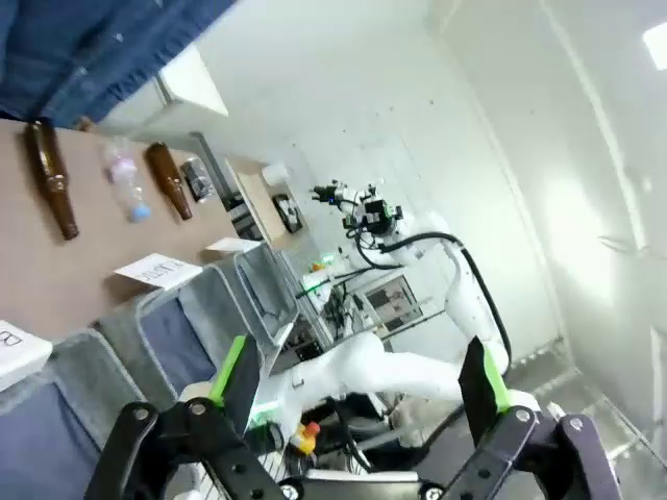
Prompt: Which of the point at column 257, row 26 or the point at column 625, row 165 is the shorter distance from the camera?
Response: the point at column 625, row 165

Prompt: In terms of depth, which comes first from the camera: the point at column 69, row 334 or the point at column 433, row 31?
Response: the point at column 69, row 334

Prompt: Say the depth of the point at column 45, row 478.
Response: 0.26 m

